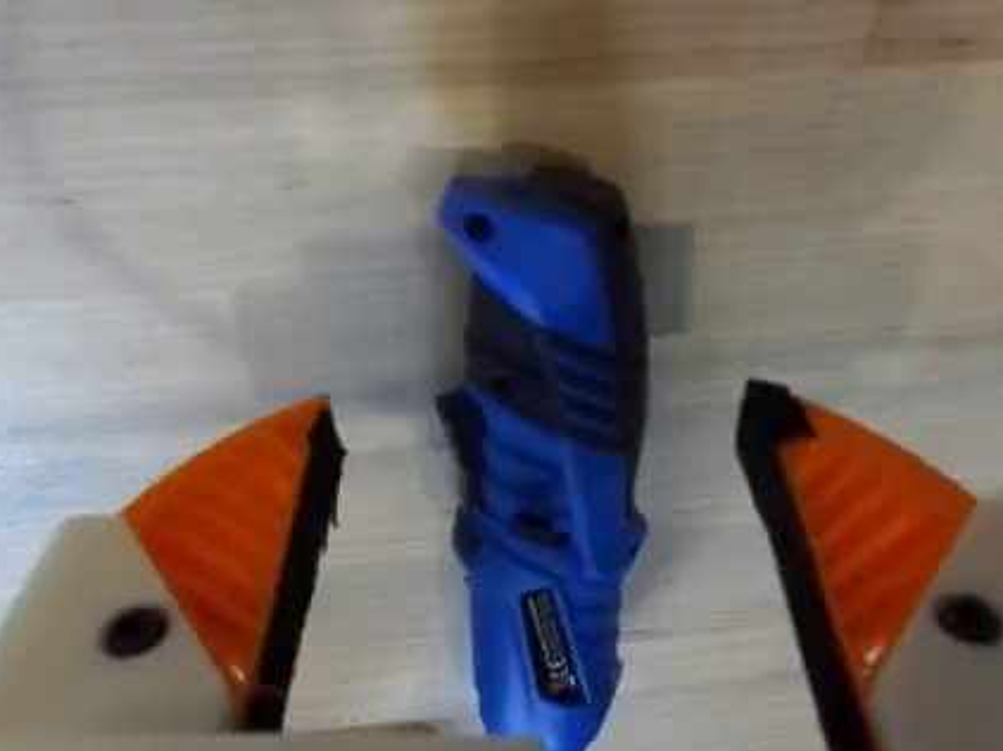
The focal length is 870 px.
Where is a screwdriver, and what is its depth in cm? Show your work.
Pixel: (543, 509)
Edge pixels: (456, 462), (637, 464)
Span in pixels = √((637 − 456)² + (464 − 462)²) = 181 px
True span ≈ 4.8 cm
Distance from the camera = focal length × true span / span in pixels = 870 × 4.8 / 181 = 23.1 cm
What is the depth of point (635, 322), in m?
0.216
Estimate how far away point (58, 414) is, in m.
0.241
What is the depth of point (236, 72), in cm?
20.5
